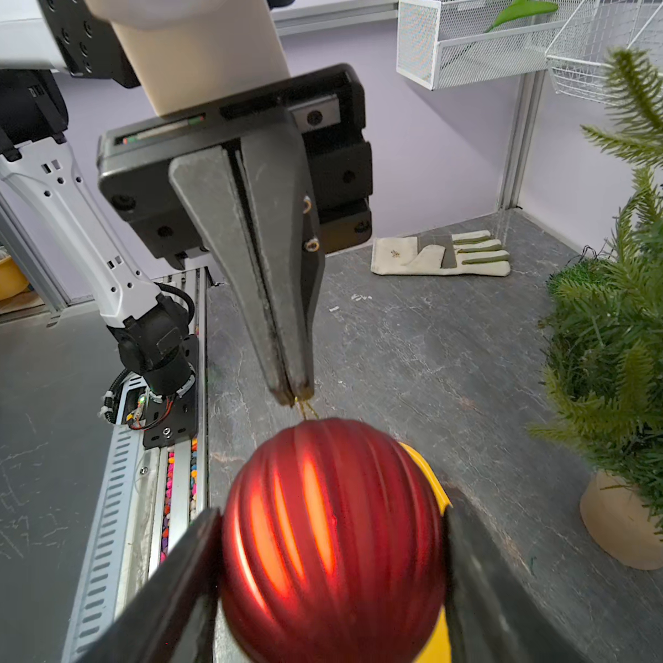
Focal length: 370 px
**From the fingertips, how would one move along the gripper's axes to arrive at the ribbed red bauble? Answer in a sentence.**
Expressed in the hand's own frame, the displacement to the ribbed red bauble is 0.001 m right, 0.023 m up and 0.013 m back.

